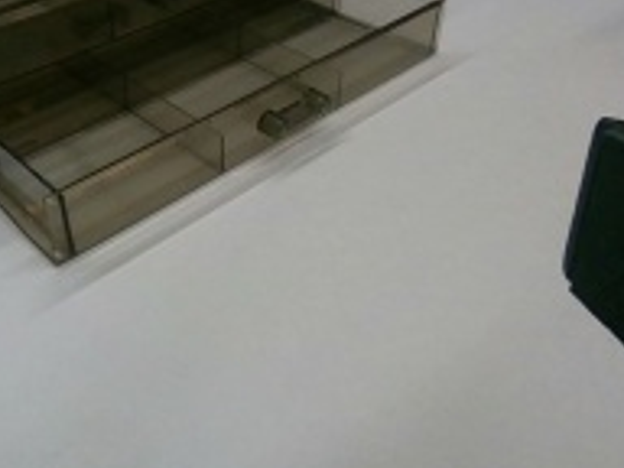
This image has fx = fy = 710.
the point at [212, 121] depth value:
26.5 cm.
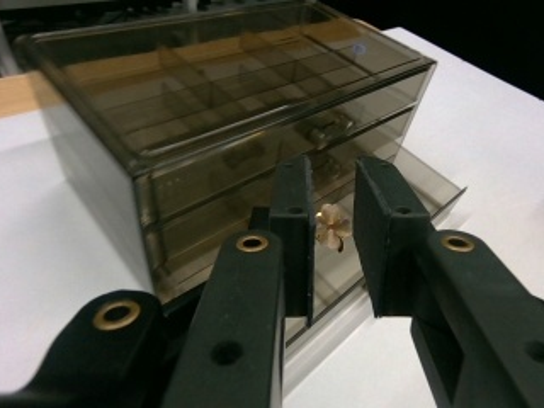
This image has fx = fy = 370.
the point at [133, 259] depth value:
21.0 cm.
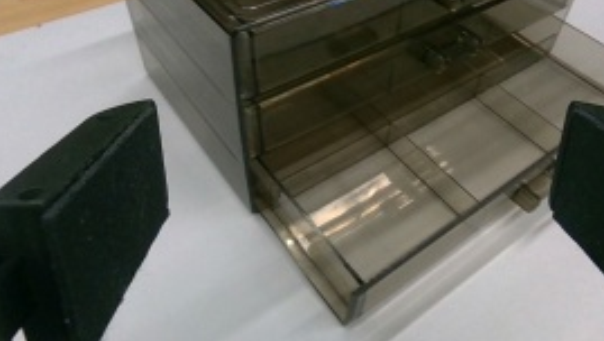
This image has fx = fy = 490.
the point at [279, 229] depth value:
23.0 cm.
